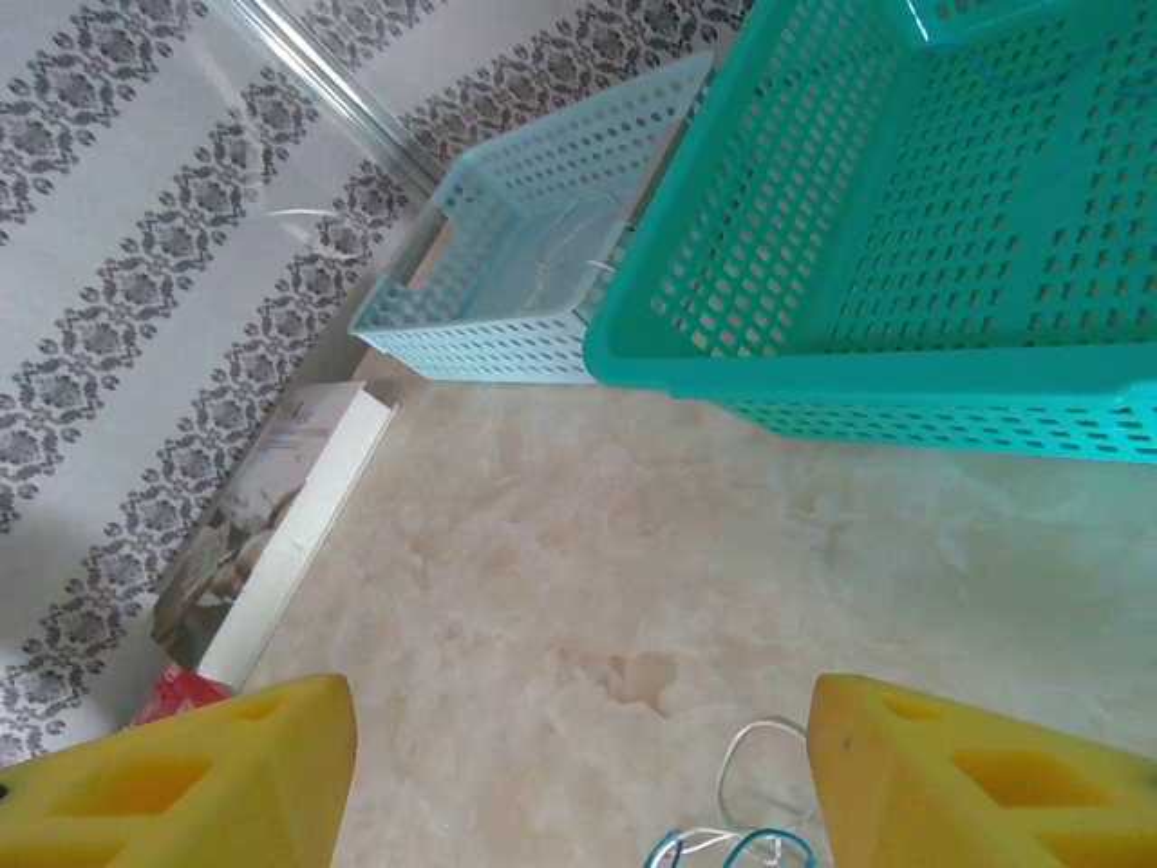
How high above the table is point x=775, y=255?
0.041 m

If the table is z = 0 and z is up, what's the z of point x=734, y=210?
0.072 m

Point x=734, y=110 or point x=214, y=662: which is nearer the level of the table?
Point x=214, y=662

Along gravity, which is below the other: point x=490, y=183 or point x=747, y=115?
Point x=490, y=183

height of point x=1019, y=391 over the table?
0.106 m

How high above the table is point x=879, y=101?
0.021 m

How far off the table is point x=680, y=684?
0.000 m

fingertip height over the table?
0.195 m

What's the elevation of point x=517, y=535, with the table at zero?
0.000 m

